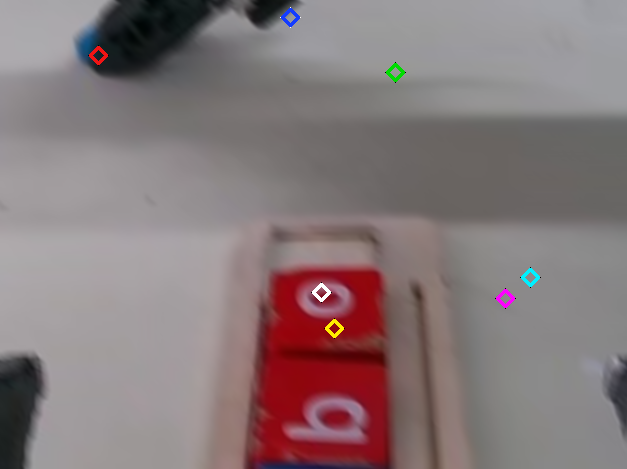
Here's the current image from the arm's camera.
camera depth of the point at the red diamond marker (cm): 34.6
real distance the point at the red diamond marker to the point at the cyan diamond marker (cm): 20.0
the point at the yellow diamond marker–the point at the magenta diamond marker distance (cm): 5.6
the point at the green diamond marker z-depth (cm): 34.9
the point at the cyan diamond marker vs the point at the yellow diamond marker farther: point at the cyan diamond marker
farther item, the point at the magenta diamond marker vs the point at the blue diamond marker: point at the blue diamond marker
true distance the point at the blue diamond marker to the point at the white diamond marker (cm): 19.9
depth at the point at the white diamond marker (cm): 22.8
